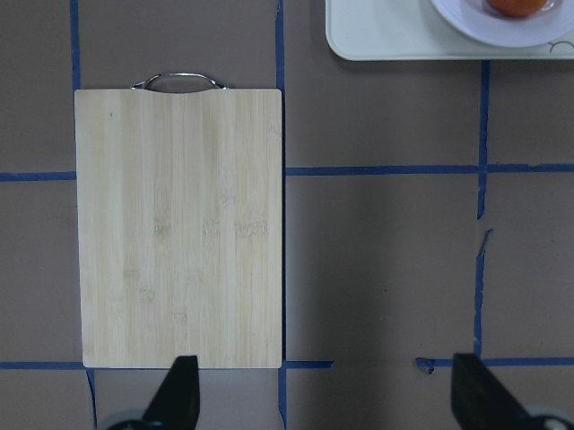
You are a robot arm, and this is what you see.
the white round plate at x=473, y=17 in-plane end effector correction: 185 mm right, 240 mm up
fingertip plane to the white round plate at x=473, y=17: 321 mm
